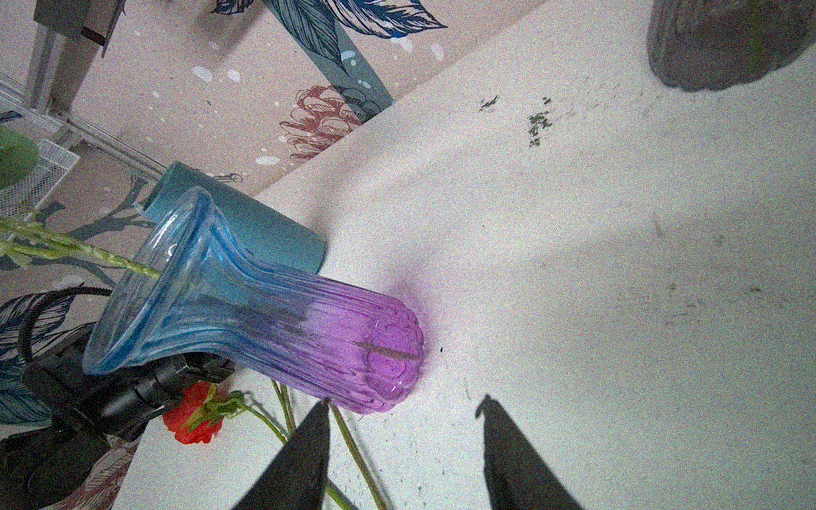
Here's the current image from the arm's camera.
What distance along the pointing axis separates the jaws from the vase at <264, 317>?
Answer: 8.0 cm.
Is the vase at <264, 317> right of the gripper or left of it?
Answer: Left.
